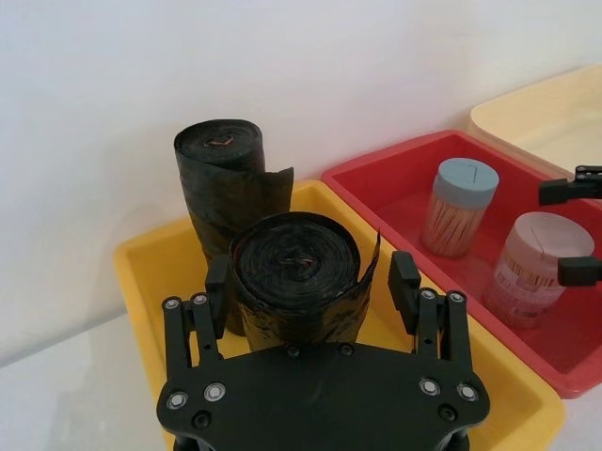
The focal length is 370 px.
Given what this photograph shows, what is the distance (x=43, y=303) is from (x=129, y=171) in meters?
0.123

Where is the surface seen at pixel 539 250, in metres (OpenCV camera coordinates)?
(0.162, 0.016, 0.249)

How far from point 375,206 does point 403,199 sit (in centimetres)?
4.4

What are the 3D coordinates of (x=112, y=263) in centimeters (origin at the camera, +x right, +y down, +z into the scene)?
(-14.5, 2.8, 28.3)

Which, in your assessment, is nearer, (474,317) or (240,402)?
(240,402)

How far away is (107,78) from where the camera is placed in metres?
0.209

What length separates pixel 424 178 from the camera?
427mm

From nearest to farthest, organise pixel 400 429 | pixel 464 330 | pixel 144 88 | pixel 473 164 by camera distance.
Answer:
pixel 400 429, pixel 464 330, pixel 144 88, pixel 473 164

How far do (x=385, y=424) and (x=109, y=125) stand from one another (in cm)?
22.1

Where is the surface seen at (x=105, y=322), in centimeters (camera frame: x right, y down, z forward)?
(-16.3, 8.1, 30.9)

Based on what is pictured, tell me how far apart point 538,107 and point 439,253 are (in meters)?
0.307

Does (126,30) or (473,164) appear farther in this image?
(473,164)

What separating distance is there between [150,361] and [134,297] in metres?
0.052

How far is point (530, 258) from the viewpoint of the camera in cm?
25.5

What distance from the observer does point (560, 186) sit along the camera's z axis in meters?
0.239

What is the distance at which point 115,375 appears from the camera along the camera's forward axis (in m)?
0.273

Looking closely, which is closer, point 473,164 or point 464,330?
point 464,330

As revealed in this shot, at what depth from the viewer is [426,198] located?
1.410 feet

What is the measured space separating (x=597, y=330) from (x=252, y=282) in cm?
30.8

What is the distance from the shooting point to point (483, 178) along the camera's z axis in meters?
0.316

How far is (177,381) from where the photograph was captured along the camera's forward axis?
110 millimetres

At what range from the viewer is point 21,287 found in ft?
0.843

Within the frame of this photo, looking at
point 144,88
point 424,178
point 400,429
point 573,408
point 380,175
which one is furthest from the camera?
point 424,178
